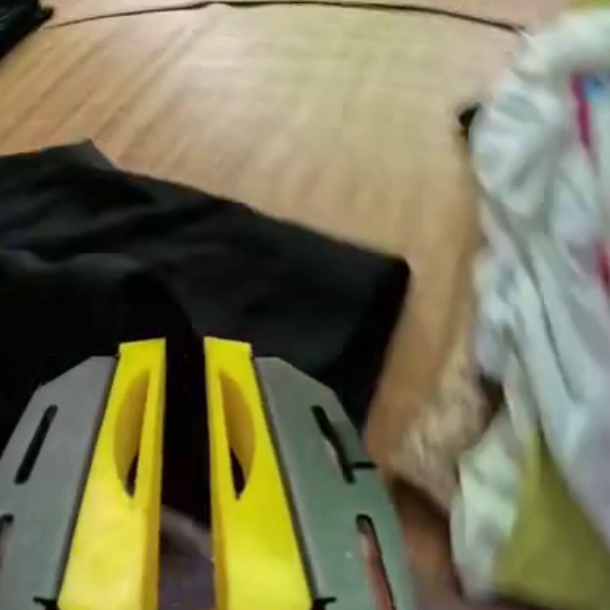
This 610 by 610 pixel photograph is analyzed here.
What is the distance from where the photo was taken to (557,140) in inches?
12.47

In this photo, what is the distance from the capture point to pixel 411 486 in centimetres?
28.0

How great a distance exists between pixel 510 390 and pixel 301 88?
46.2 cm

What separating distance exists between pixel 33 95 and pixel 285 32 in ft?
1.603

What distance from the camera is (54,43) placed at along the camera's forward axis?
85.2cm

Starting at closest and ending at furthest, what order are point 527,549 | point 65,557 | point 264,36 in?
1. point 65,557
2. point 527,549
3. point 264,36

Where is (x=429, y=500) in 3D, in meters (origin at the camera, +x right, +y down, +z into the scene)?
(0.088, 0.124, 0.272)

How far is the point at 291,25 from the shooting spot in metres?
0.689

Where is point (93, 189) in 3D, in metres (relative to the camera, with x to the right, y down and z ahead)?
(-0.228, -0.136, 0.445)

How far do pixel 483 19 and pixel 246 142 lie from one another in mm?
507

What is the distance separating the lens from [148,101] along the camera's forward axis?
1.968 ft

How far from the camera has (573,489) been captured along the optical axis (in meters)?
0.225

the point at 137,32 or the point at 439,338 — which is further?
the point at 137,32

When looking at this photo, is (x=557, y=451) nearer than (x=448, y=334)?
Yes

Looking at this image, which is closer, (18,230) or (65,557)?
(65,557)

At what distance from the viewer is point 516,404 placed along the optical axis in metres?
0.276

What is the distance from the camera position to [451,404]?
0.296 meters

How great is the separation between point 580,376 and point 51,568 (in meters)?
0.294

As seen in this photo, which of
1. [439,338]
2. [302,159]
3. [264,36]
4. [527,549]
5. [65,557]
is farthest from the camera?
[264,36]

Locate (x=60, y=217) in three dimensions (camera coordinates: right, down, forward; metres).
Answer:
(-0.267, -0.106, 0.437)

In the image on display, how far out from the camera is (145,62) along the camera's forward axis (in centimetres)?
68.2

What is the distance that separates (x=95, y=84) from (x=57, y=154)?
0.892 feet

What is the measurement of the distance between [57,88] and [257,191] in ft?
1.799
